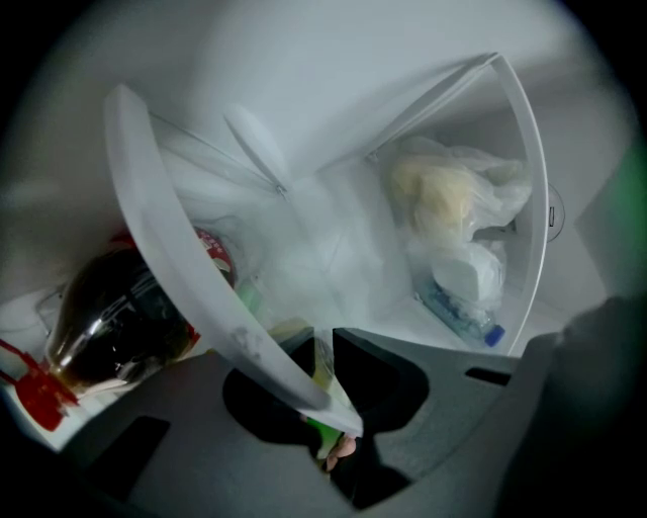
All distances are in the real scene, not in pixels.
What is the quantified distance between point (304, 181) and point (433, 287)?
0.359m

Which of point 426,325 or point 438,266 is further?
point 426,325

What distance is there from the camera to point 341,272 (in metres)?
0.349

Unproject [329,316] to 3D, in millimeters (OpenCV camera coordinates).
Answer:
(14, 149, 379)

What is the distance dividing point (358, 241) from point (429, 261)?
15.4 centimetres

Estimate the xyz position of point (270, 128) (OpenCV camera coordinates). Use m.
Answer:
(-0.035, -0.086, 0.081)

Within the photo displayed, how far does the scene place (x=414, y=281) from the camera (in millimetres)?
365

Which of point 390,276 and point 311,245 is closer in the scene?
point 311,245

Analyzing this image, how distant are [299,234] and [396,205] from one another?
0.210 m

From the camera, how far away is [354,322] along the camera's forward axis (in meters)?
0.396

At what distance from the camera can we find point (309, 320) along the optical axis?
374 mm

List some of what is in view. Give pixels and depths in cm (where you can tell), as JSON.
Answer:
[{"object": "plastic bag", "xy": [444, 203], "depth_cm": 17.1}, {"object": "cola bottle", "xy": [112, 323]}]

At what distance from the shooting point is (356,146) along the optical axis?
209 mm

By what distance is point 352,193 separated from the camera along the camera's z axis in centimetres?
30.0

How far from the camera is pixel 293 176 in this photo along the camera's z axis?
0.233 meters

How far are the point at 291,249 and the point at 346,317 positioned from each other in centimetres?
22.7

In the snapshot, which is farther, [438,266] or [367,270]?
[367,270]

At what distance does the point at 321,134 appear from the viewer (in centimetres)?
12.3
